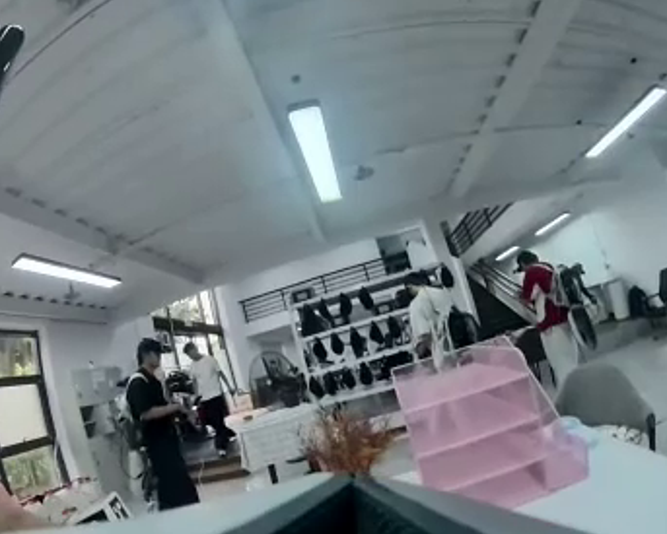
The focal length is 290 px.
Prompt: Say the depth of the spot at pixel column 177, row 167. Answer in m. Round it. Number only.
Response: 2.3

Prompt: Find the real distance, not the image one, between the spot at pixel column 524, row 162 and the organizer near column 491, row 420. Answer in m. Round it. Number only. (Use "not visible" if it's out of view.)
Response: 4.1

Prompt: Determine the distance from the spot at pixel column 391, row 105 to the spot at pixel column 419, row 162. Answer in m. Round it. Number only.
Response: 1.0

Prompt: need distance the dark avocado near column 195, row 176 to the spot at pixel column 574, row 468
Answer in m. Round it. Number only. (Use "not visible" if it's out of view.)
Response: not visible

